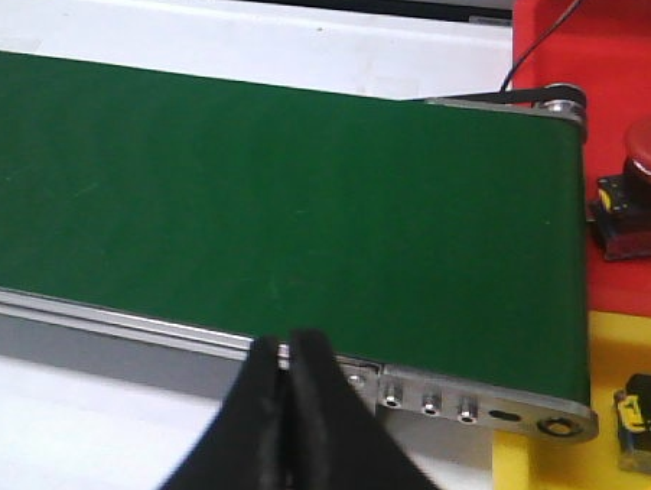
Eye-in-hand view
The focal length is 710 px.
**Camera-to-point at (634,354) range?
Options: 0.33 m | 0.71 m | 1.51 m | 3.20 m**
0.33 m

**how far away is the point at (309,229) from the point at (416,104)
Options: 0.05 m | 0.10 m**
0.10 m

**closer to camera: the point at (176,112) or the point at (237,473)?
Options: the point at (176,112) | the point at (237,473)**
the point at (237,473)

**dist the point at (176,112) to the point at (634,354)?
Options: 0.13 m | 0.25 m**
0.25 m

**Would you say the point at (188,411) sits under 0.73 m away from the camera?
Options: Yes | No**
Yes

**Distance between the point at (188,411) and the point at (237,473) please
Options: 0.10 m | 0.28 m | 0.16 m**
0.28 m

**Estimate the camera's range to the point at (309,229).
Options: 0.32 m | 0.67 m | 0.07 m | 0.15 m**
0.32 m

